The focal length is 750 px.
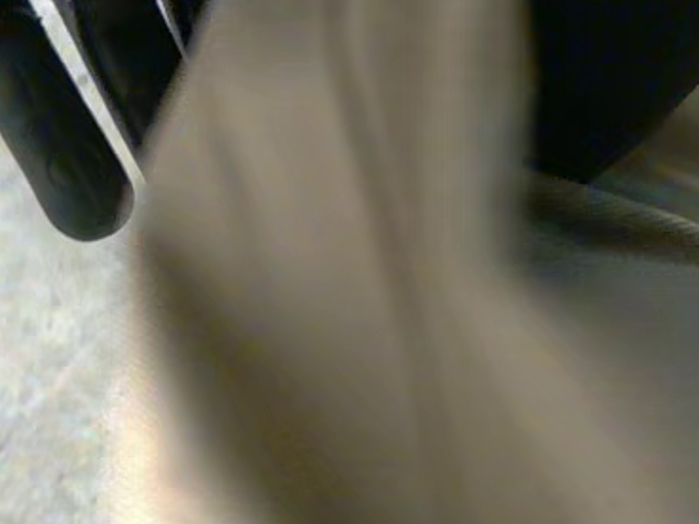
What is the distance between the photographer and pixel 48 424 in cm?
56.2

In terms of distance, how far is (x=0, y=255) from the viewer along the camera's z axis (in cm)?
56.1

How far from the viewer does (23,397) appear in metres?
0.557

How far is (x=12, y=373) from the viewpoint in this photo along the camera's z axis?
21.88 inches

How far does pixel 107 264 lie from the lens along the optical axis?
59.2 cm

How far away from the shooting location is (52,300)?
0.572 metres

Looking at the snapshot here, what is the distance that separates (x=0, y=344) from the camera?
0.555m

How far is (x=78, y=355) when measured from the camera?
1.888ft
